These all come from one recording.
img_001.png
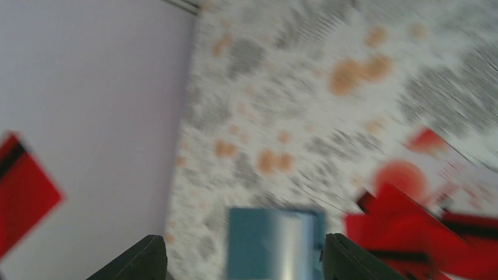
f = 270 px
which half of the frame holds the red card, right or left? left
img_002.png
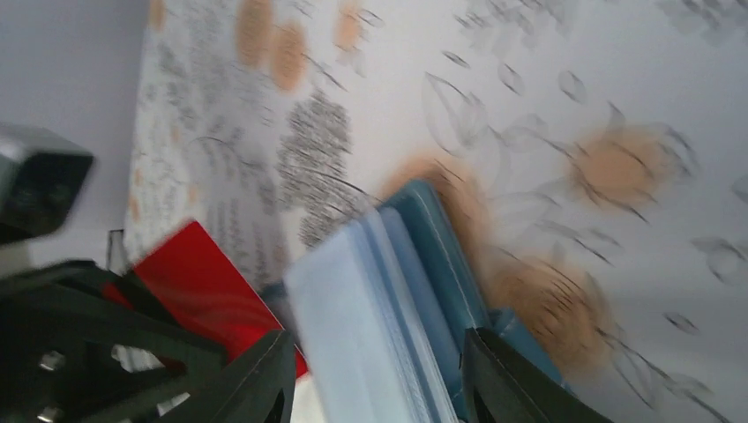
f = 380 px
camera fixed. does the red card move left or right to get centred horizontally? right
